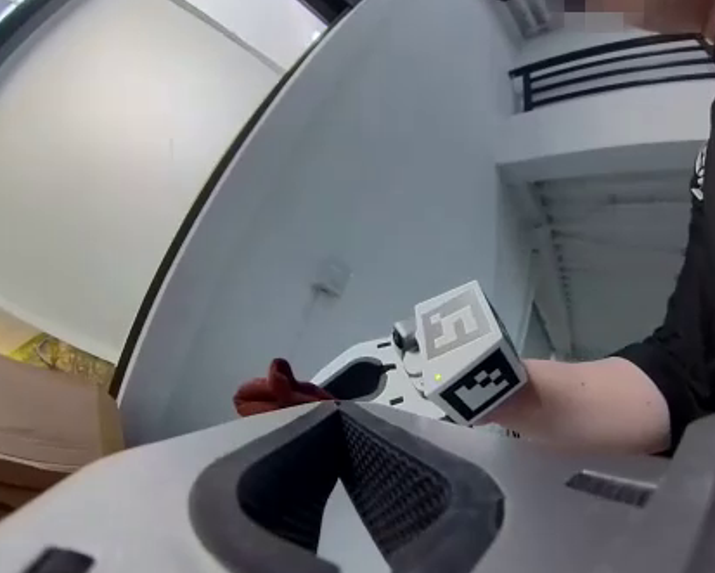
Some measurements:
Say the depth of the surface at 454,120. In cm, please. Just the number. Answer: 110.8
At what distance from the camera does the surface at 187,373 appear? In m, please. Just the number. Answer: 0.467
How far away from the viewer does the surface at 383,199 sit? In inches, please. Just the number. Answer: 32.2
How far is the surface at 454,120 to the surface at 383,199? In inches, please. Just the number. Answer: 28.3
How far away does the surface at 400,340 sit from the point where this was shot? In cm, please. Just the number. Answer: 22.7
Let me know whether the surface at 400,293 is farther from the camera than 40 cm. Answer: Yes
